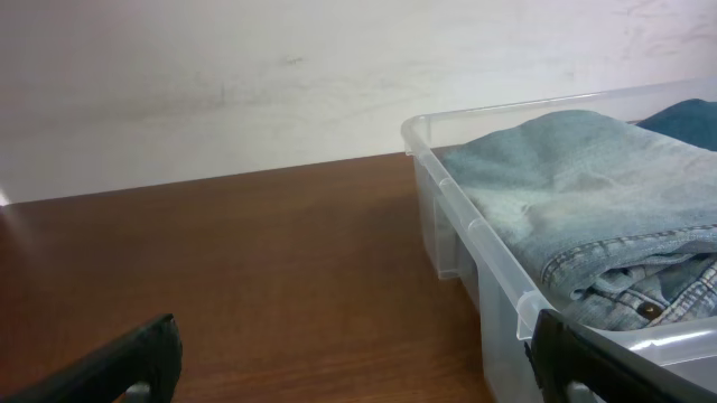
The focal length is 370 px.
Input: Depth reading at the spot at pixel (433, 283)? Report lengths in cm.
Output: 34.9 cm.
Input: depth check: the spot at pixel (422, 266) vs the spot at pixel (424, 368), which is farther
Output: The spot at pixel (422, 266), I'd say.
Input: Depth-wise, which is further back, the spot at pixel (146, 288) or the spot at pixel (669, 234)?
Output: That's the spot at pixel (146, 288).
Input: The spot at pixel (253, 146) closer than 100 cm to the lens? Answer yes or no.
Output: Yes.
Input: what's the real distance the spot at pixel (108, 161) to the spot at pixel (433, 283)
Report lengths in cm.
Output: Around 56.4 cm.
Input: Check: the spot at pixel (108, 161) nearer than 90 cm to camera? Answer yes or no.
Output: Yes.
